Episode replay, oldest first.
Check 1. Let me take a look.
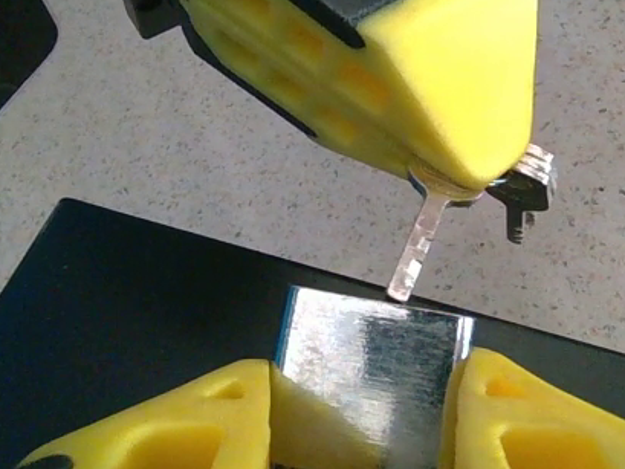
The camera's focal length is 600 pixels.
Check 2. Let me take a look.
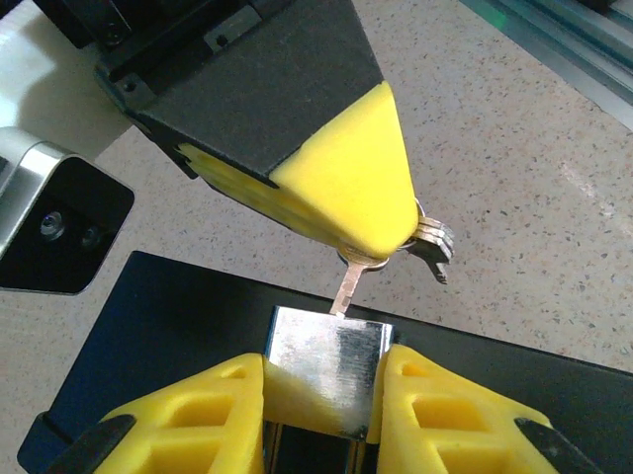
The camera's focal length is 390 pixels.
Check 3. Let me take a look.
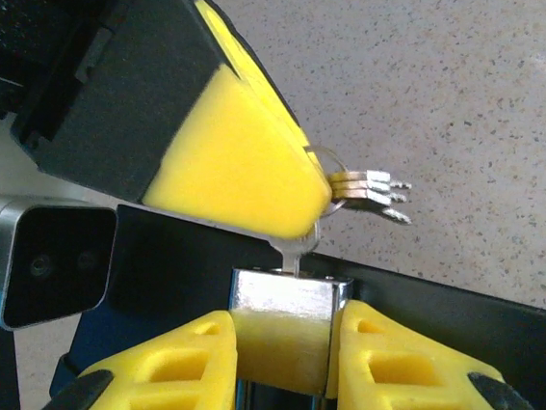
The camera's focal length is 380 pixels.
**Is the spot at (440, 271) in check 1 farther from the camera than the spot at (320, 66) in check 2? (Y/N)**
Y

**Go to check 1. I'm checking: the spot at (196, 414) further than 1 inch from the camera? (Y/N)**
Y

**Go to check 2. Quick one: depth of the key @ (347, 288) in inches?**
3.8 inches

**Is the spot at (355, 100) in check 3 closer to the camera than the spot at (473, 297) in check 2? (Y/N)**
N

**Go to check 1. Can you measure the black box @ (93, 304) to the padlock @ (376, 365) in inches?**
3.2 inches

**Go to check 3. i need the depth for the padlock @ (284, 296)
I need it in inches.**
3.5 inches

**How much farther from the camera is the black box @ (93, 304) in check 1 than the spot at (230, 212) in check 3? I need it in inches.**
2.3 inches

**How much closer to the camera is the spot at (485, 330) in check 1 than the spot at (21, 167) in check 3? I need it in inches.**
1.0 inches

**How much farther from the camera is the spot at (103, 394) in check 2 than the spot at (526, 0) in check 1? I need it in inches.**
1.5 inches

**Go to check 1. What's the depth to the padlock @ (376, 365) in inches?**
3.4 inches

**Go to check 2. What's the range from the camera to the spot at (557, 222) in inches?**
10.1 inches

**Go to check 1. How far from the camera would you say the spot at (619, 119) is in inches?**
11.5 inches

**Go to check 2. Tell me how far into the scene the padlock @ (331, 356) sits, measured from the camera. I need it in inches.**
3.4 inches

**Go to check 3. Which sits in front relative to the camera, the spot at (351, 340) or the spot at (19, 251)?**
The spot at (351, 340)

